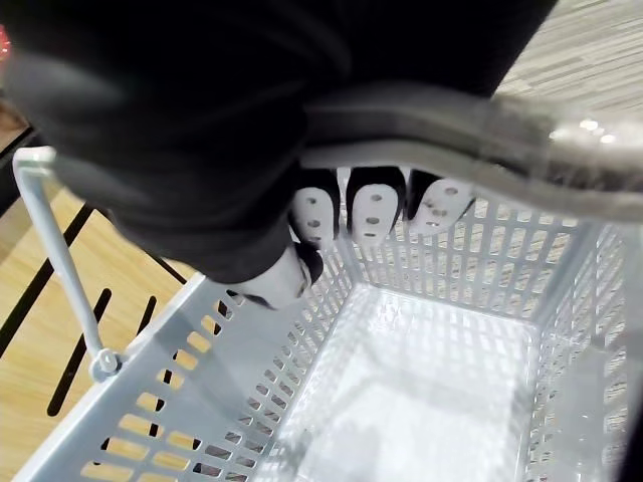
**Question:** Between the grey perforated basket at pixel (471,261) and the spot at (511,239), which is at greater depth?
**Answer:** the grey perforated basket at pixel (471,261)

**Question:** Between the spot at (386,304) and the spot at (631,371), which is at greater depth?
**Answer:** the spot at (386,304)

**Question:** Between the spot at (561,296) and the spot at (157,341), which is at greater depth?
**Answer:** the spot at (561,296)

**Question:** Guess how far the spot at (528,380) is from the lens.
**Answer:** 11.0 in

**Question:** Tell me how far into the scene the spot at (436,253) sits, measured from the camera.
**Answer:** 11.6 in

**Question:** The grey perforated basket at pixel (471,261) from the spot at (436,253), distance?
**Answer:** 1.2 in

**Question:** how far is the spot at (511,239) from the spot at (561,296) in real life
**Answer:** 2.6 in

**Question:** Please give distance of the spot at (157,341) from the spot at (528,380).
**Answer:** 12.4 in

